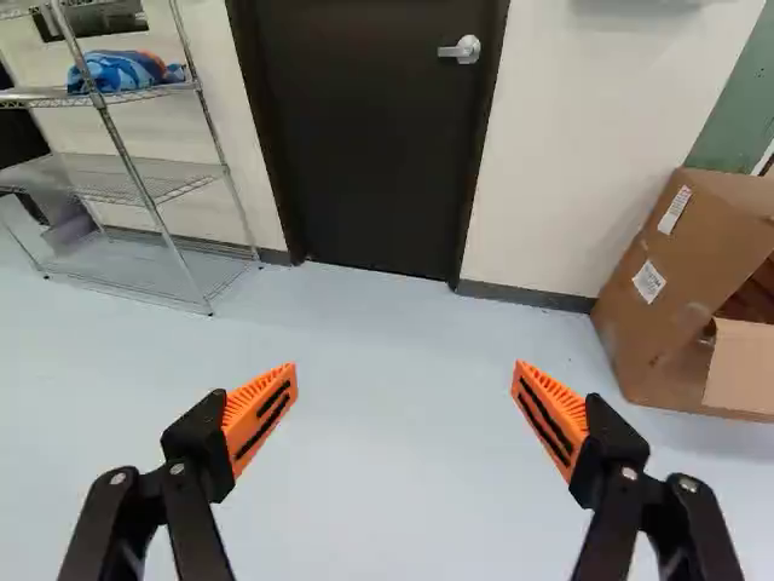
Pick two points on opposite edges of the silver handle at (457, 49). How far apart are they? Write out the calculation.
Real size: about 13.9 cm
Edges: (438, 49), (480, 49)
Apparent size = 480 - 438 = 42 px
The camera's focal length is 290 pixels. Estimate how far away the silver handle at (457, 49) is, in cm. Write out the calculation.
Distance from the camera = focal length * real size / apparent size = 290 * 13.9 / 42 = 96.0 cm
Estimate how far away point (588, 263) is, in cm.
122.5
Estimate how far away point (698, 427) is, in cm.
95.3
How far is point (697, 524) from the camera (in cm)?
8.4
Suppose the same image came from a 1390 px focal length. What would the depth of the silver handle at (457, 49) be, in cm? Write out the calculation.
Distance from the camera = focal length * real size / apparent size = 1390 * 13.9 / 42 = 460.0 cm
